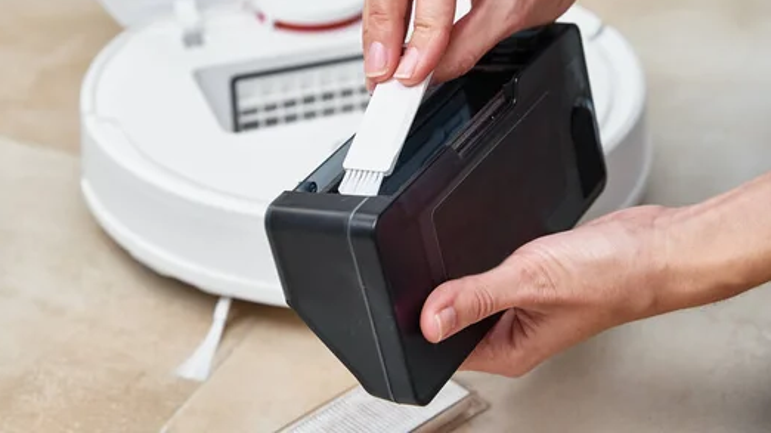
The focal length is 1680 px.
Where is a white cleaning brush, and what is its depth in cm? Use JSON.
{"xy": [381, 136], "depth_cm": 64.7}
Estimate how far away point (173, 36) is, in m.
0.966
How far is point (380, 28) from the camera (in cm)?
70.0
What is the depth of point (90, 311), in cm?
83.9
